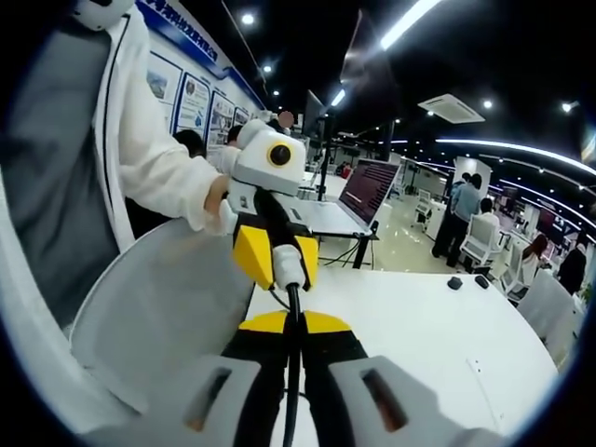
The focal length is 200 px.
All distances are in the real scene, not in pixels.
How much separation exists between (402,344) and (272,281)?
0.448 m

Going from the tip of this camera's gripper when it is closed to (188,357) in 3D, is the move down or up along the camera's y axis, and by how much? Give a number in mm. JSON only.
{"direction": "down", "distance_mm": 159}

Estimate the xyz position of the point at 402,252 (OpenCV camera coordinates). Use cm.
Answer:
(166.9, 45.3, 280.5)

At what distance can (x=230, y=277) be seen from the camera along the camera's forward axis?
0.428m

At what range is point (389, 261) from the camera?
2485 mm

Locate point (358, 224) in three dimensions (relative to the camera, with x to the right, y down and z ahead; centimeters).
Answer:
(21.2, 0.1, 67.5)

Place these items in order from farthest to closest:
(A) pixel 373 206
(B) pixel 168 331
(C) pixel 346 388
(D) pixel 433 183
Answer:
1. (D) pixel 433 183
2. (A) pixel 373 206
3. (B) pixel 168 331
4. (C) pixel 346 388

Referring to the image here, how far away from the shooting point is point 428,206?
372.5 cm

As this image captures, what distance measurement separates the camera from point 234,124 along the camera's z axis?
3067mm

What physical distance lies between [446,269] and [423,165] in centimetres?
363.7

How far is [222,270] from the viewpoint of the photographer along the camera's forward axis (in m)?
0.405

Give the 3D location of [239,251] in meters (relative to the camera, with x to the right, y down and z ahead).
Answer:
(-0.043, 0.020, 0.141)

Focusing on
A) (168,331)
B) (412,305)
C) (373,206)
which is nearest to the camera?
(168,331)

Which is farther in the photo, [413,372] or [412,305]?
[412,305]

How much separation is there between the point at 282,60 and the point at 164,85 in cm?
223.4

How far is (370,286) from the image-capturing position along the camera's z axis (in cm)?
59.4

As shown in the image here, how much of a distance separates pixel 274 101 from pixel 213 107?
267.1 cm

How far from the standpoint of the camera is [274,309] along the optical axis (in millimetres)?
447

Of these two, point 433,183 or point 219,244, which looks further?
point 433,183

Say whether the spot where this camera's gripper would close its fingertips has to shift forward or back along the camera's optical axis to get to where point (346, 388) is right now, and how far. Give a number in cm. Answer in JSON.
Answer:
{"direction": "back", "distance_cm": 8.3}

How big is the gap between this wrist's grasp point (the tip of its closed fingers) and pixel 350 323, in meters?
0.381

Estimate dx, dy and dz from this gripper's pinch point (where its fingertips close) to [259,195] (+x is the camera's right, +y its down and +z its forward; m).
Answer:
(-0.047, -0.094, 0.087)

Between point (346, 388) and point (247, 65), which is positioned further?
point (247, 65)

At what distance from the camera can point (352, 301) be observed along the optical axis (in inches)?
20.34

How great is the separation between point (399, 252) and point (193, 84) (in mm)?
3626

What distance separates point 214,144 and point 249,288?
2.730 meters

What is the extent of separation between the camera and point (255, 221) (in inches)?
6.22
